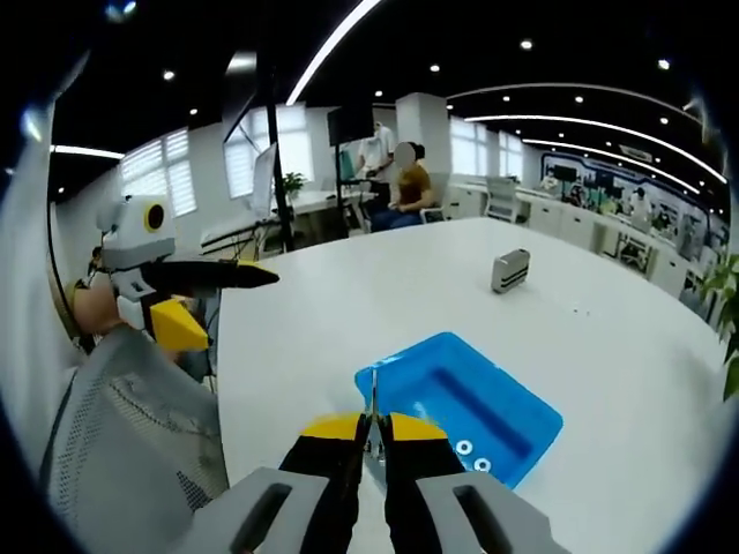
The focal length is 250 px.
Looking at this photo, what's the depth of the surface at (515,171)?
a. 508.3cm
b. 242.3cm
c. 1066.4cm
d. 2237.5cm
a
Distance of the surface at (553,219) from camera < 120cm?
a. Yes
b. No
b
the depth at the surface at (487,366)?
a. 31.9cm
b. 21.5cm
b
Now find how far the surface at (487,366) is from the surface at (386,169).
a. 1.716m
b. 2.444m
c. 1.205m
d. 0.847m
b
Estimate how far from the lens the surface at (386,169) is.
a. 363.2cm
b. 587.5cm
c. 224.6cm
c
